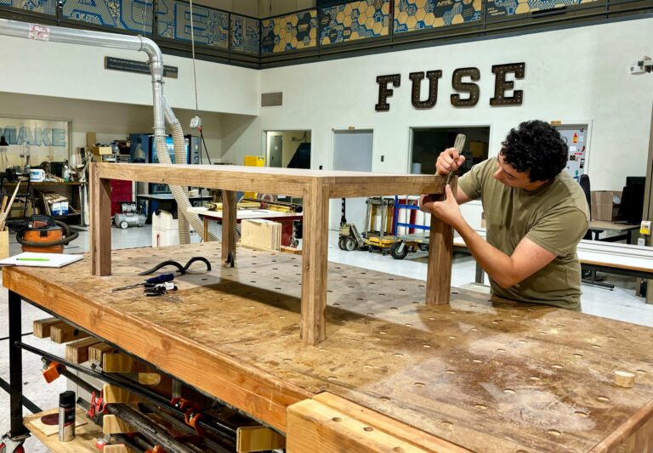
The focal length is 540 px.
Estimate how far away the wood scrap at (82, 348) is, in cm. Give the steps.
Endpoints: (64, 353), (99, 342)
True size ≈ 13.7 cm
Size in pixels = sqrt((99 - 64)^2 + (353 - 342)^2) = 37 px
Depth = focal length * true size / size in pixels = 540 * 13.7 / 37 = 199.9 cm
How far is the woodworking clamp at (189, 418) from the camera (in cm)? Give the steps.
Endpoints: (174, 396), (201, 435)
True size ≈ 14.2 cm
Size in pixels = sqrt((201 - 174)^2 + (435 - 396)^2) = 47 px
Depth = focal length * true size / size in pixels = 540 * 14.2 / 47 = 163.1 cm
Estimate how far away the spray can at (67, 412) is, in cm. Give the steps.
Endpoints: (67, 390), (66, 441)
True size ≈ 19.4 cm
Size in pixels = sqrt((67 - 66)^2 + (441 - 390)^2) = 51 px
Depth = focal length * true size / size in pixels = 540 * 19.4 / 51 = 205.4 cm
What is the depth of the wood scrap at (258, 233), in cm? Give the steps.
Endpoints: (240, 235), (281, 235)
True size ≈ 21.5 cm
Size in pixels = 281 - 240 = 41 px
Depth = focal length * true size / size in pixels = 540 * 21.5 / 41 = 283.2 cm
